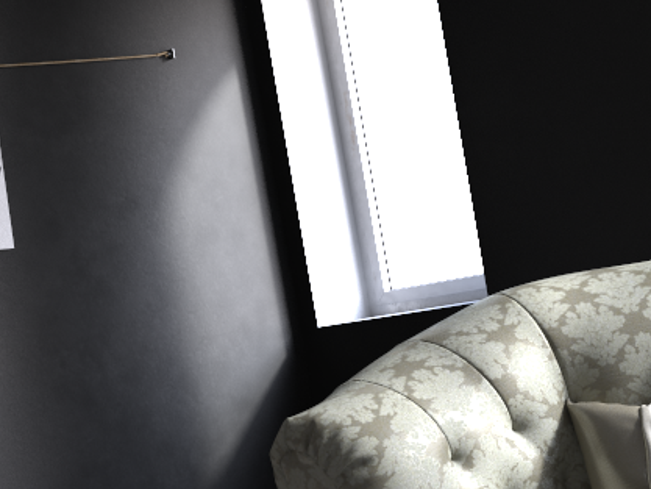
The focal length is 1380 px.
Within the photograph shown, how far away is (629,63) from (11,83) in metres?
1.98

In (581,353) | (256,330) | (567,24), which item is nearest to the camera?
(581,353)

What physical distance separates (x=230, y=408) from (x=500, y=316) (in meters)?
1.90

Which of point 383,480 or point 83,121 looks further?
point 83,121

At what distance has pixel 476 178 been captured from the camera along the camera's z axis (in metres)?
4.68

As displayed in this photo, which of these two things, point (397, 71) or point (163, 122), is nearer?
point (163, 122)

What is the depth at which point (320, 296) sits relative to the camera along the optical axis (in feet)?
17.4

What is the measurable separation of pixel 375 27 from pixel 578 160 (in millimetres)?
1288

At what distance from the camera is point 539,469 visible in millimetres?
3154

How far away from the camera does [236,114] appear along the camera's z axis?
5.26m

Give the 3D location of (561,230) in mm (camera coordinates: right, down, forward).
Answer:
(751, -43, 4460)

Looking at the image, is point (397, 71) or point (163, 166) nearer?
point (163, 166)

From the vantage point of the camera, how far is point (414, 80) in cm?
527

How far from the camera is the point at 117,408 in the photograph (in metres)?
4.67

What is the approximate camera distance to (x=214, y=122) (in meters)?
5.18

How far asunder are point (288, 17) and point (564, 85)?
1393 millimetres

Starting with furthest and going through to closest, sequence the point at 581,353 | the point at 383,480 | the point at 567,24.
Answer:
the point at 567,24
the point at 581,353
the point at 383,480

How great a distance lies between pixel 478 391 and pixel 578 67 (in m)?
1.56

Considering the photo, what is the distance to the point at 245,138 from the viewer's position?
5.28 metres

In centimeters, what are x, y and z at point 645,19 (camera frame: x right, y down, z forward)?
(95, -66, 419)

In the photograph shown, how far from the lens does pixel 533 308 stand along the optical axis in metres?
3.36

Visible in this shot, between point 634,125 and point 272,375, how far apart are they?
1701 millimetres

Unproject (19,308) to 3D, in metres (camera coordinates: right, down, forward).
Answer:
(-0.99, 0.21, 4.46)
